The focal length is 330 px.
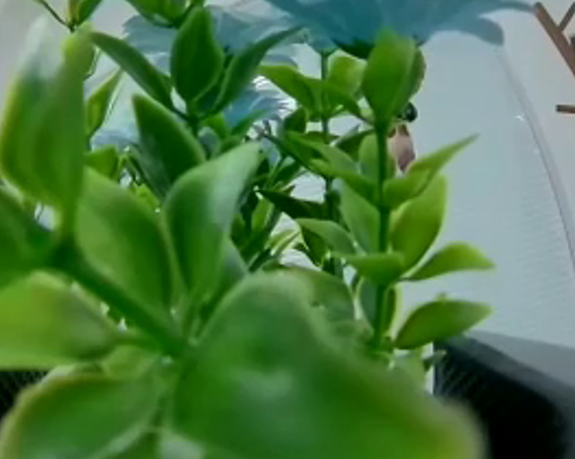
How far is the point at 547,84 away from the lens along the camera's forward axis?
2.397 ft

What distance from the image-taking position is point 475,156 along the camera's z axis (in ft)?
2.686

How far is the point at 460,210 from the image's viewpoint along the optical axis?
2.731 ft

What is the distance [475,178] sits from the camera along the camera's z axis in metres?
0.819

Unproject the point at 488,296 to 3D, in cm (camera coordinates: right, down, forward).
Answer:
(50.6, 18.1, 80.0)

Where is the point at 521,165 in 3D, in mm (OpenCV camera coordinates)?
(613, -142, 775)

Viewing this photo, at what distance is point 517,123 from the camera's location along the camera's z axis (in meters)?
0.776

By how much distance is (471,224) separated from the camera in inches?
32.36

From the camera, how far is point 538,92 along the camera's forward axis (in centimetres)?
74.1

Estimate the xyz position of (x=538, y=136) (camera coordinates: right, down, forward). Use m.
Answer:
(0.664, -0.210, 0.748)

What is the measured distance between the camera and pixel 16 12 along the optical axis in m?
1.325

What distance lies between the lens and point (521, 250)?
774 mm
